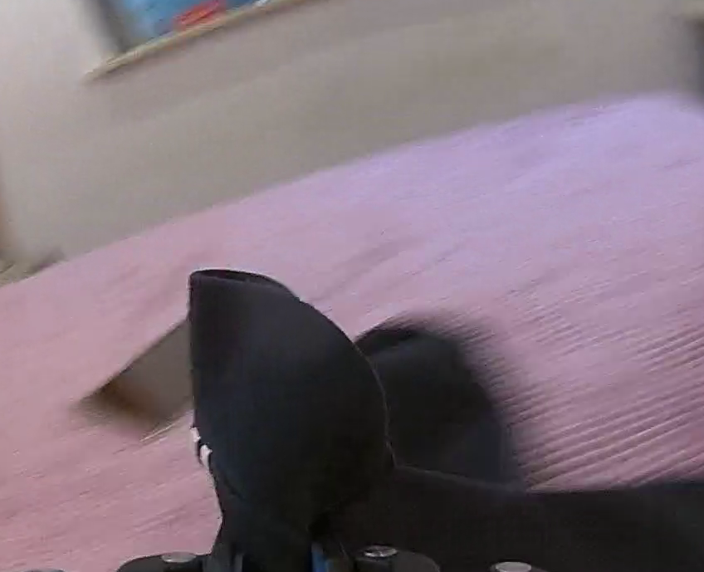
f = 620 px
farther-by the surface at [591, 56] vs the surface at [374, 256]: 102.1 cm
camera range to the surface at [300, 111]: 184.6 cm
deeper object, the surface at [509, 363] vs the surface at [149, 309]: The surface at [149, 309]
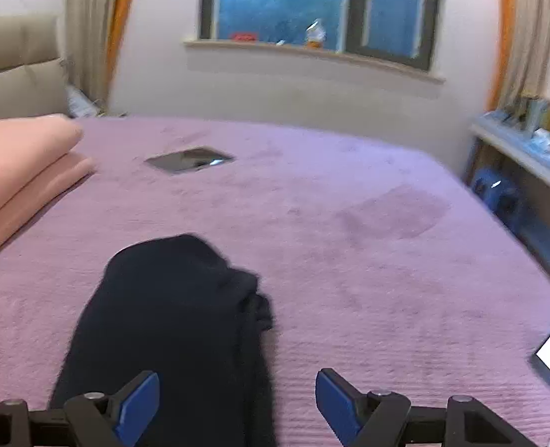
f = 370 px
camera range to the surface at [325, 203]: 98.0 cm
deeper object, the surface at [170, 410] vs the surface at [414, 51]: The surface at [414, 51]
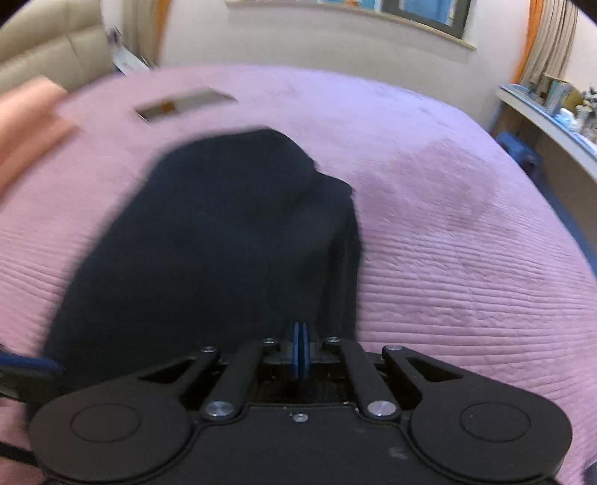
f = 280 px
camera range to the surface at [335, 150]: 47.9 cm
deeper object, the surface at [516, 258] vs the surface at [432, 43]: The surface at [432, 43]
